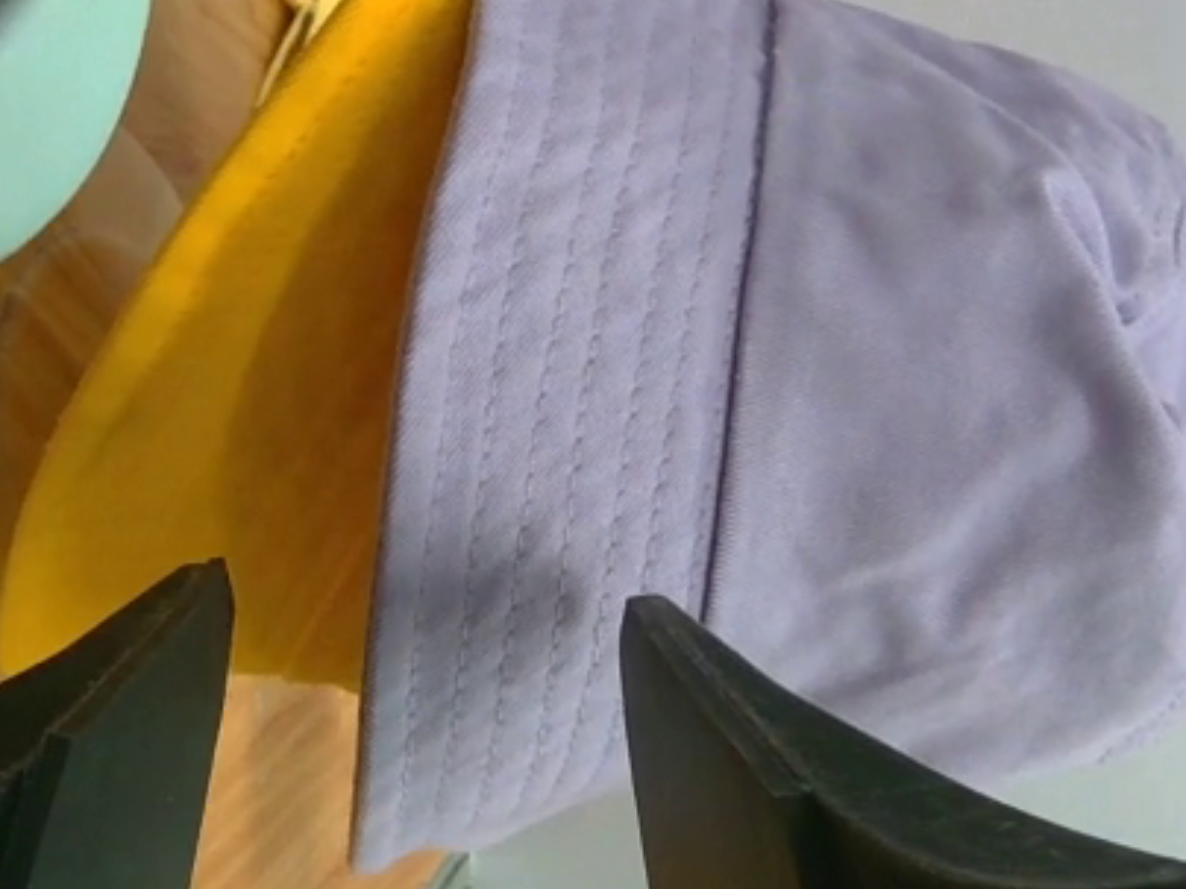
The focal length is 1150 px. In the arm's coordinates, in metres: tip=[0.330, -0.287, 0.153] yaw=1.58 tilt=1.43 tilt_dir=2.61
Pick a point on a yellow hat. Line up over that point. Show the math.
Yellow hat: at (224, 429)
Spot straight below the gripper: (423, 604)
Offset right in the picture ≈ 0.009 m (measured in the arm's xy plane; from this camera angle, the point appears left of the landing spot)
Offset up in the picture ≈ 0.026 m
Picture right, in the arm's axes = (cos(yaw), sin(yaw)) = (cos(1.58), sin(1.58)) = (-0.009, 1.000)
Picture up, in the arm's axes = (-sin(yaw), cos(yaw)) = (-1.000, -0.009)
Move = offset right * picture right + offset up * picture up = 0.009 * (-0.009, 1.000) + 0.026 * (-1.000, -0.009) = (-0.026, 0.009) m
Target = tip + move = (0.330, -0.287) + (-0.026, 0.009) = (0.304, -0.278) m
Distance to move = sqrt((-0.026)^2 + 0.009^2) = 0.028 m
Lined up already (within 0.02 m)? 0.028 >= 0.02, so no
